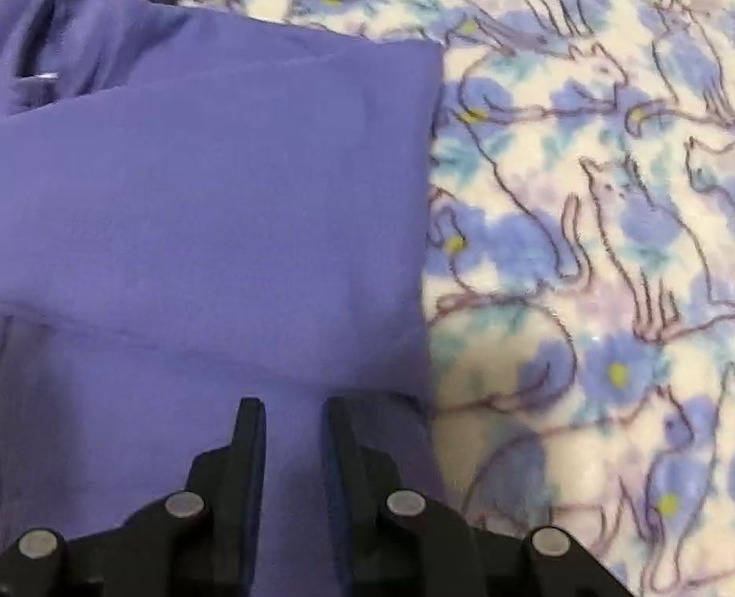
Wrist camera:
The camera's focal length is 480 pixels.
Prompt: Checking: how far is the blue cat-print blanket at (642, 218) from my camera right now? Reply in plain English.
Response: Along the camera's viewing axis, the blue cat-print blanket at (642, 218) is 229 mm out.

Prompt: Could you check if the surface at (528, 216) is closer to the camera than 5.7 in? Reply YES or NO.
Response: NO

